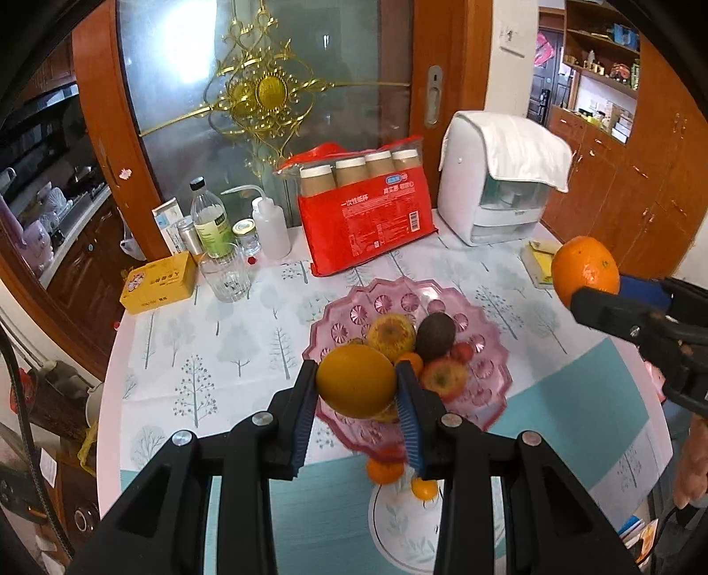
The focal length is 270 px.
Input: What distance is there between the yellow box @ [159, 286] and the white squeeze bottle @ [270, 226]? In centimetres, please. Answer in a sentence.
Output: The distance from the yellow box @ [159, 286] to the white squeeze bottle @ [270, 226] is 26.9 cm.
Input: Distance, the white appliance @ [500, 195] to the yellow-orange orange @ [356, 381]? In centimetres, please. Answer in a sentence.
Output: The yellow-orange orange @ [356, 381] lies at a distance from the white appliance @ [500, 195] of about 54.3 cm.
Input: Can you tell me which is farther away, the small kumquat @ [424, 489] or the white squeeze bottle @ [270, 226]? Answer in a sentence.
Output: Comparing how far the small kumquat @ [424, 489] and the white squeeze bottle @ [270, 226] are from the camera, the farther is the white squeeze bottle.
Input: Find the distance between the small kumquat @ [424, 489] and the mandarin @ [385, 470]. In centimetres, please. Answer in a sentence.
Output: The direct distance between the small kumquat @ [424, 489] and the mandarin @ [385, 470] works out to 5.7 cm.
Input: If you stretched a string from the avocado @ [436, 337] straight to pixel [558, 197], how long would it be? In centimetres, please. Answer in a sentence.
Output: Measured in 3D, the distance from the avocado @ [436, 337] to pixel [558, 197] is 212.1 cm.
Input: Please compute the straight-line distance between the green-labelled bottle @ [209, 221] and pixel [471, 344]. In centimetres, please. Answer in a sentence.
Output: The distance of the green-labelled bottle @ [209, 221] from pixel [471, 344] is about 52.6 cm.
